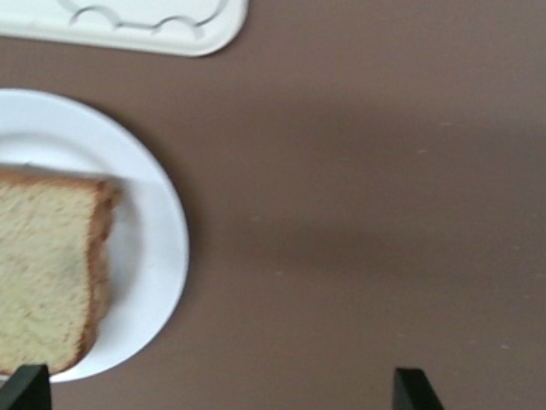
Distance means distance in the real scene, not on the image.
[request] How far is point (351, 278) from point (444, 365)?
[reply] 120 mm
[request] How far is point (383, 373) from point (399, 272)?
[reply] 95 mm
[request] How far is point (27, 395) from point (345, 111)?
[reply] 326 mm
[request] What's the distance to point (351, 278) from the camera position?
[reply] 470 mm
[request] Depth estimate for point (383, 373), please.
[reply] 504 mm
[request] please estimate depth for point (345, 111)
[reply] 422 mm
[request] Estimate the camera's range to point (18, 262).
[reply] 379 mm
